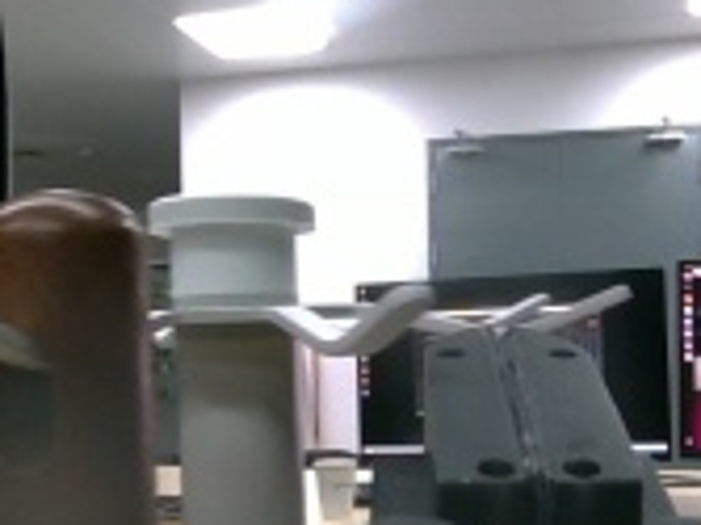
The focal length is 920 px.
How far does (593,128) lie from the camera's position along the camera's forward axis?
4.434 m

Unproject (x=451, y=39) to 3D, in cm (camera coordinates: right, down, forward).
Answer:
(49.8, -107.1, 451.6)

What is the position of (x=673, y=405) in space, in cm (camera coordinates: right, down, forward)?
(57.3, 25.2, 156.3)

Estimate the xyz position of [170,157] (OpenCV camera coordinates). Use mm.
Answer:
(-1003, -579, 5298)

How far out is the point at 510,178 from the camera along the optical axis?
4.445 metres

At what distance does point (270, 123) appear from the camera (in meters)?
5.005

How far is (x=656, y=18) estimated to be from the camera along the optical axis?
419.0 cm

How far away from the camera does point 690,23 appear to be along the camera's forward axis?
4208mm

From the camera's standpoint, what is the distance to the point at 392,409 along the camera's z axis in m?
1.766

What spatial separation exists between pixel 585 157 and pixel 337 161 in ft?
4.234

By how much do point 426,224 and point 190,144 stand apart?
1414mm

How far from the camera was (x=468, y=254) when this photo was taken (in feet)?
14.705

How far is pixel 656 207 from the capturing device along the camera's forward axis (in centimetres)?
420.0

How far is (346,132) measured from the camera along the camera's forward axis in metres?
4.860
